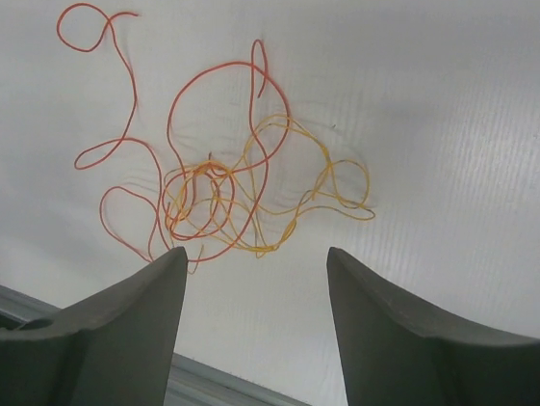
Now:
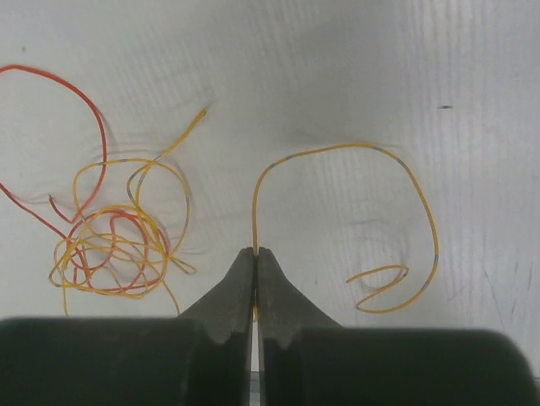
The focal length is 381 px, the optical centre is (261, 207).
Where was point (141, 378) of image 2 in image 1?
on the gripper
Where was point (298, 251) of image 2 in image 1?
hidden
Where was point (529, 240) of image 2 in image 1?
out of view
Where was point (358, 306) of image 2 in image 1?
hidden
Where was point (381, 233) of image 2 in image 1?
hidden
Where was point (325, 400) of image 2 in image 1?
on the gripper
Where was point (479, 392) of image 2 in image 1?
on the gripper
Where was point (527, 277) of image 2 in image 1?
out of view
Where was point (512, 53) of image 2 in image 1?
out of view
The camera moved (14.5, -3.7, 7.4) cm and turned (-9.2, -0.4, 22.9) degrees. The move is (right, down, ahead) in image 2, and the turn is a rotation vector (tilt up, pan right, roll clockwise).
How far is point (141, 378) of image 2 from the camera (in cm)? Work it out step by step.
In image 1: it moves with the camera, so can't triangulate
Depth by eye ≈ 3.2 cm
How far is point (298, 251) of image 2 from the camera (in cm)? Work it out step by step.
In image 1: hidden, so can't triangulate
Depth by eye ≈ 22.4 cm
